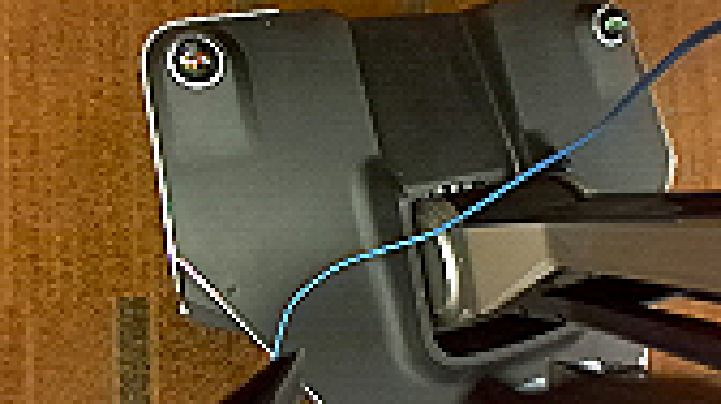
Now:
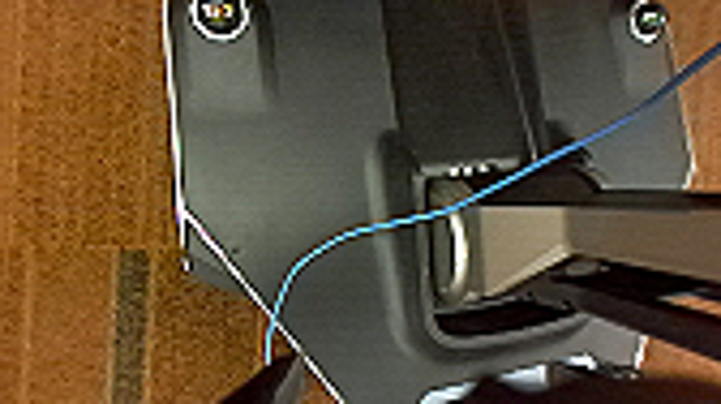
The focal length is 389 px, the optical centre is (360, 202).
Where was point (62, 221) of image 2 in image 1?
[58, 275]
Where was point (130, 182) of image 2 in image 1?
[124, 229]
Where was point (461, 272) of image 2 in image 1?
[455, 292]
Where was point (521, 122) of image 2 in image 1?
[500, 132]
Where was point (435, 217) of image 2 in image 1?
[425, 238]
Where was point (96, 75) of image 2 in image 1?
[82, 128]
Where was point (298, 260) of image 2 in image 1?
[293, 294]
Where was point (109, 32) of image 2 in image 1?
[92, 85]
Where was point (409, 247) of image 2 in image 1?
[402, 271]
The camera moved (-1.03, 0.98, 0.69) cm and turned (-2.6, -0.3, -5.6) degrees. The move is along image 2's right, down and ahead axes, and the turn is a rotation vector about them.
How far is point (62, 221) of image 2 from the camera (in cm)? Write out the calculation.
In image 1: (58, 275)
Lens distortion: small
Corrected for the turn = (58, 275) rotated by (2.6, 0.3, 5.6) degrees = (58, 227)
Disparity in y = 227 − 221 = 6 px, too small to triangulate
Estimated depth ≈ 60.3 cm
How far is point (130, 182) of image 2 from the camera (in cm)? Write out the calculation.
In image 1: (124, 229)
Lens distortion: small
Corrected for the turn = (124, 229) rotated by (2.6, 0.3, 5.6) degrees = (126, 188)
Disparity in y = 188 − 182 = 6 px, too small to triangulate
Estimated depth ≈ 62.2 cm
